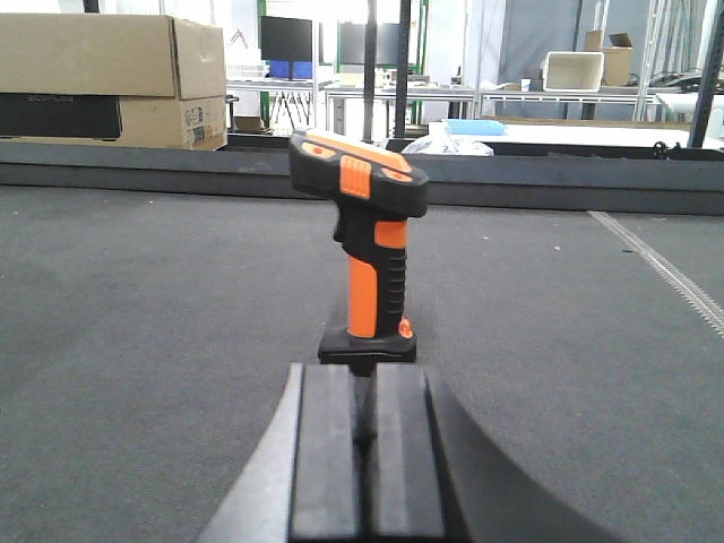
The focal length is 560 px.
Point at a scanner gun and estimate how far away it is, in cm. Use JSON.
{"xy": [368, 244], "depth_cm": 41.4}
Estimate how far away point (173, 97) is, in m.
1.004
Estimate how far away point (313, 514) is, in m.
0.077
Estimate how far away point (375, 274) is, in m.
0.422
